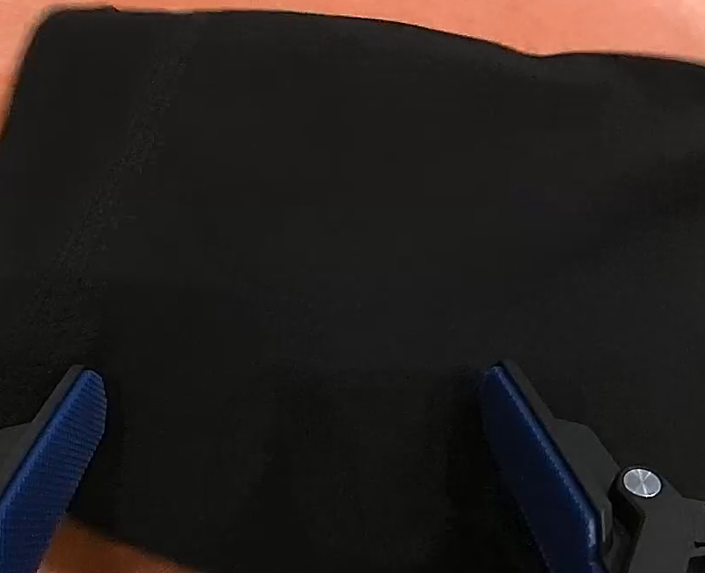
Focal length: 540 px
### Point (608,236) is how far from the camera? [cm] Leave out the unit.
14

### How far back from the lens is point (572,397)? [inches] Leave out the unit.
5

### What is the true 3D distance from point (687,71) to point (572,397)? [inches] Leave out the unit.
6

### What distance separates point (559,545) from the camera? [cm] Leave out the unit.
8

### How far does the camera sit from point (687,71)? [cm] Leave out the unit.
18

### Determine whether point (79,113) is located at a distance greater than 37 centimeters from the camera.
no

